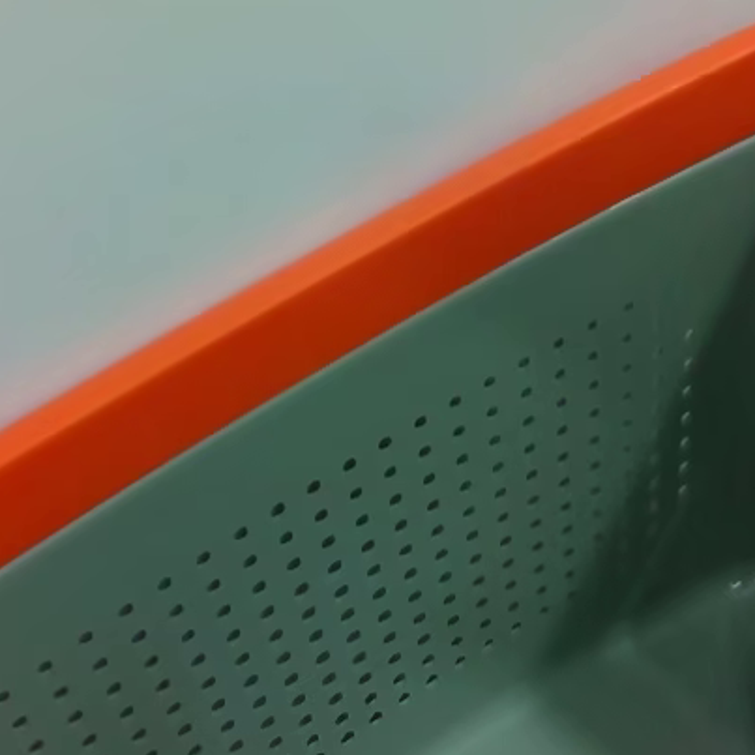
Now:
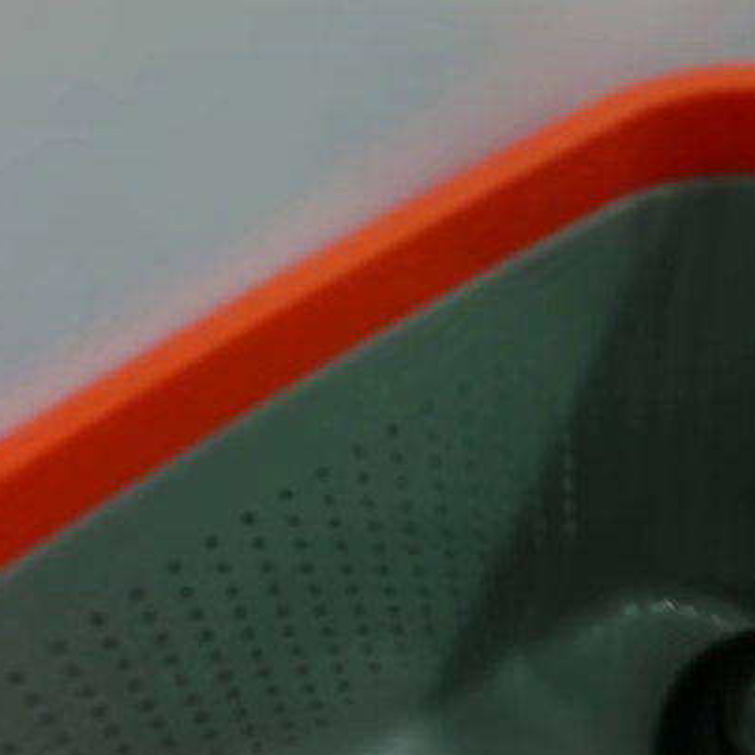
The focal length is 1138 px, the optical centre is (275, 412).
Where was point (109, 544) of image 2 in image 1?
[257, 448]
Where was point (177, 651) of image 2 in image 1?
[306, 576]
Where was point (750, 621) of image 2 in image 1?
out of view
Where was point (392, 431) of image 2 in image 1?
[522, 363]
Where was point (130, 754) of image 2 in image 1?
[253, 685]
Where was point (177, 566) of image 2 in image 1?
[314, 482]
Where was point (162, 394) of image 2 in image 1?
[317, 295]
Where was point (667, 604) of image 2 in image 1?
out of view
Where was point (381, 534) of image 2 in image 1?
[503, 476]
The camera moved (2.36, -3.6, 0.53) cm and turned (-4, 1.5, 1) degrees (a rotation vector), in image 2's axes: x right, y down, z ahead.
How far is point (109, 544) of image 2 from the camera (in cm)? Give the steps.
Same point in image 1: (257, 448)
Lens distortion: small
Without the rotation = (257, 448) rotated by (4, -1.5, -1) degrees = (227, 369)
Shift in y = 369 - 544 = -175 px
Pixels from centre = 369 - 412 = -43 px
Depth = (focal length · move down - pixels from centre · move ahead) / shift = (1138 · (-3.6) - (-43) · 0.53) / (-175) = (-4096.8 - (-22.79)) / (-175) = -4074.01 / (-175) = 23.3 cm
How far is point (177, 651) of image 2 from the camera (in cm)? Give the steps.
Same point in image 1: (306, 576)
Lens distortion: small
Without the rotation = (306, 576) rotated by (4, -1.5, -1) degrees = (278, 495)
Shift in y = 495 - 651 = -156 px
Pixels from centre = 495 - 412 = 83 px
Depth = (focal length · move down - pixels from centre · move ahead) / shift = (1138 · (-3.6) - 83 · 0.53) / (-156) = (-4096.8 - 43.99) / (-156) = -4140.79 / (-156) = 26.5 cm
